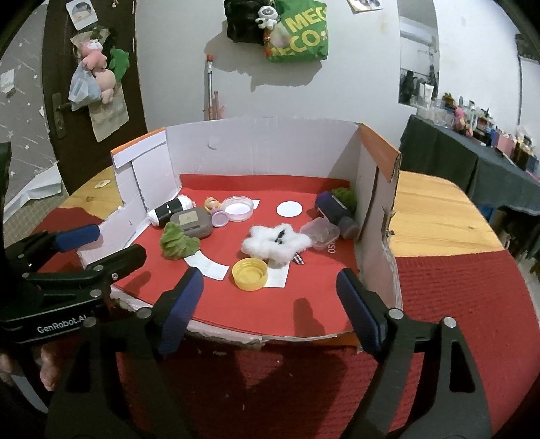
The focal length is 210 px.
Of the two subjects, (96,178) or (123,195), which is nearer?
(123,195)

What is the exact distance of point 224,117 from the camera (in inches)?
45.99

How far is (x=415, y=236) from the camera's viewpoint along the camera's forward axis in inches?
8.60

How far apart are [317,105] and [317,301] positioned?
3.695 feet

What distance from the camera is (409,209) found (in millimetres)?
266

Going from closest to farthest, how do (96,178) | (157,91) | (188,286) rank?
(188,286), (96,178), (157,91)

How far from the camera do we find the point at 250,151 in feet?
0.961

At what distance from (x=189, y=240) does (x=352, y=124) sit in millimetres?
248

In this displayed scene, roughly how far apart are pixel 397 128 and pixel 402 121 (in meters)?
0.061

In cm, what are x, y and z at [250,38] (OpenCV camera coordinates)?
(-9.5, -85.4, 73.2)

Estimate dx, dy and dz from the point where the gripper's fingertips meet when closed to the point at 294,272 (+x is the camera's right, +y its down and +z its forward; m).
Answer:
(0.023, 0.019, 0.064)

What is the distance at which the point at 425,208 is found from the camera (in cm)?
26.6

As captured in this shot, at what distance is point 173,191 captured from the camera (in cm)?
32.6

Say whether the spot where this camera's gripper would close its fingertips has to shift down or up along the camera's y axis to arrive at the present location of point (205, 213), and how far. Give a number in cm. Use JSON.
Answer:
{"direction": "up", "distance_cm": 3.8}

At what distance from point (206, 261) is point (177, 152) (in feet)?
0.647

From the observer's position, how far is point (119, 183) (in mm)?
215

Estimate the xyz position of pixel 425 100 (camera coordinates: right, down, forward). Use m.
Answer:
(0.894, -0.657, 0.808)

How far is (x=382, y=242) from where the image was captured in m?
0.157

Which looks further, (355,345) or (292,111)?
(292,111)

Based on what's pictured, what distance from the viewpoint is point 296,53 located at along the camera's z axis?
75.9cm

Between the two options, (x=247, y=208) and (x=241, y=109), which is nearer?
(x=247, y=208)

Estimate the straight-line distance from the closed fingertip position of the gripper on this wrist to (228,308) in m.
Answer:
0.068

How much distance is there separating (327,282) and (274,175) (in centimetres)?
18.0

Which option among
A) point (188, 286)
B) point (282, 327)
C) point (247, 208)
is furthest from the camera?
point (247, 208)

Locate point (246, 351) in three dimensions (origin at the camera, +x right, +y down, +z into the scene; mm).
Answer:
(-18, 102, 131)

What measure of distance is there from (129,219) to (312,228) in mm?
240

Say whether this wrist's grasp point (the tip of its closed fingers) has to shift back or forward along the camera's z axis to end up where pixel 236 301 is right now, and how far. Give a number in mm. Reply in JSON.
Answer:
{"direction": "forward", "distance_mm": 41}
